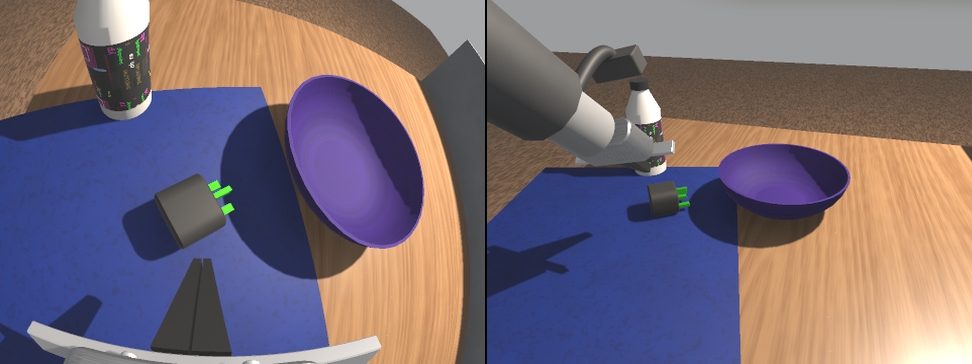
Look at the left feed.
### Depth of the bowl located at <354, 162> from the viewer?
10.3 inches

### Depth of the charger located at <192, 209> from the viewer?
6.3 inches

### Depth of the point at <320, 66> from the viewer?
12.5 inches

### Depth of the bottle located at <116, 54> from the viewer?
5.2 inches

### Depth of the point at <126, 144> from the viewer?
7.8 inches

